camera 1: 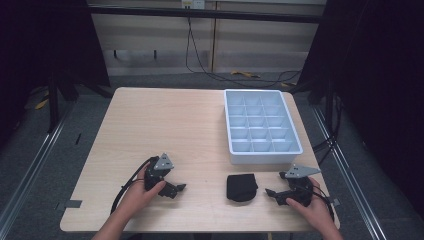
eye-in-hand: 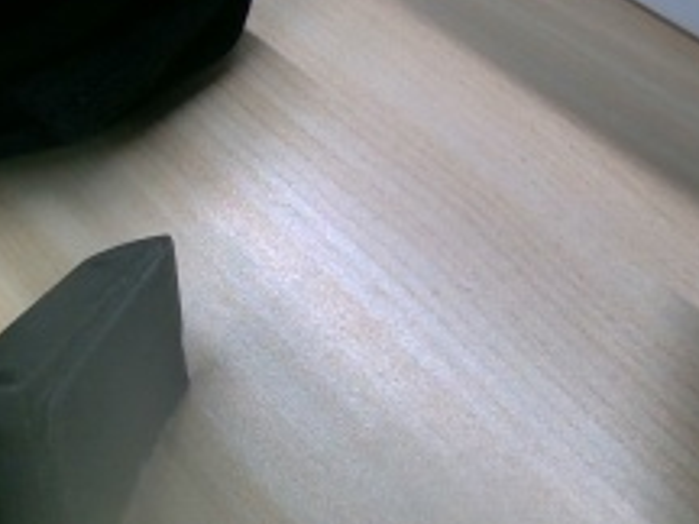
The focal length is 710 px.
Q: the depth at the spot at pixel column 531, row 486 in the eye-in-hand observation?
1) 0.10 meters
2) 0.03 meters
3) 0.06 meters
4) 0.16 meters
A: 1)
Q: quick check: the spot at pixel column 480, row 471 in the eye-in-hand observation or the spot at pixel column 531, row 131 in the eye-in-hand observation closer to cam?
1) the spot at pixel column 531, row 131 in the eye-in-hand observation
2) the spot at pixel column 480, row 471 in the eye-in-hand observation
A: 2)
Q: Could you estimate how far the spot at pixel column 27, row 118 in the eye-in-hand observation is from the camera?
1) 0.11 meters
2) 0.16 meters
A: 1)
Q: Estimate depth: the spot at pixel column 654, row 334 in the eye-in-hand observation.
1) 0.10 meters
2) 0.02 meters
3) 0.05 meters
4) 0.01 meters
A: 1)
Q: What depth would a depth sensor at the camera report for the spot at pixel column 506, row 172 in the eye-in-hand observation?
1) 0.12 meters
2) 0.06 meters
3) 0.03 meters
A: 1)
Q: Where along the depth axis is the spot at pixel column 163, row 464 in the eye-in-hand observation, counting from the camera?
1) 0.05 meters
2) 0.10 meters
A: 2)
